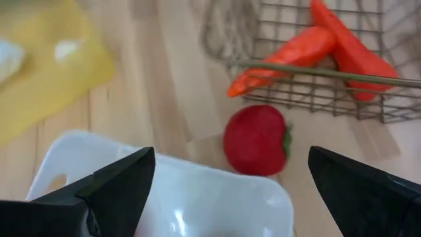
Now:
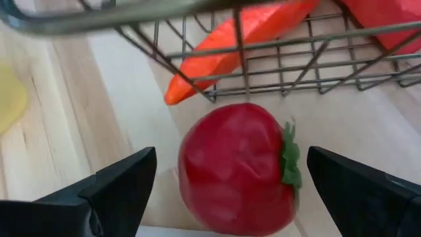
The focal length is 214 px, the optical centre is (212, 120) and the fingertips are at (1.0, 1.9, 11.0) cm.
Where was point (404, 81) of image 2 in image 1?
[361, 116]
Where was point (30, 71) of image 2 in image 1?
[118, 51]
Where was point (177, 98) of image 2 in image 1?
[234, 94]
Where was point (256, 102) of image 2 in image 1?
[275, 107]
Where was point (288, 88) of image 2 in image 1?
[292, 104]
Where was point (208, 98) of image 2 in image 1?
[242, 98]
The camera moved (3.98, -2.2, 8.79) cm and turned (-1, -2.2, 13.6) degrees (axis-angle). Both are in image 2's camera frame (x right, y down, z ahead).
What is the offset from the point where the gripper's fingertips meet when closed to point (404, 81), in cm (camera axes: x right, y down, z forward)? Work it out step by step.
Match in image 1: (361, 116)
Lens distortion: small
Without the rotation = (361, 116) rotated by (1, 2.2, -13.6) degrees = (368, 75)
Disparity in x = 368 - 404 = -36 px
Pixels from centre = 368 - 212 = 156 px
Depth = (focal length × move right - pixels from centre × move ahead) / disparity = (214 × 3.98 - 156 × 8.79) / (-36) = (851.72 - 1371.24) / (-36) = -519.52 / (-36) = 14.4 cm
Right of the camera ≈ 13.1 cm
Down from the camera ≈ -2.7 cm
From the fingertips = (right, down, depth) - fingertips = (13.1, -2.7, 14.4) - (1.0, 1.9, 11.0) = (12.1, -4.6, 3.4) cm
Is that point where the fingertips would close? no
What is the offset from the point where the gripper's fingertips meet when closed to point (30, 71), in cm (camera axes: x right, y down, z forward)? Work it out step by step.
Match in image 1: (118, 51)
Lens distortion: small
Without the rotation = (118, 51) rotated by (1, 2.2, -13.6) degrees = (113, 71)
Disparity in x = 113 - 30 = 83 px
Pixels from centre = 113 - 212 = -99 px
Depth = (focal length × move right - pixels from centre × move ahead) / disparity = (214 × 3.98 - (-99) × 8.79) / 83 = (851.72 - (-870.21)) / 83 = 1721.93 / 83 = 20.7 cm
Right of the camera ≈ -17.9 cm
Down from the camera ≈ -4.8 cm
From the fingertips = (right, down, depth) - fingertips = (-17.9, -4.8, 20.7) - (1.0, 1.9, 11.0) = (-18.9, -6.7, 9.7) cm
Is that point where the fingertips would close? no
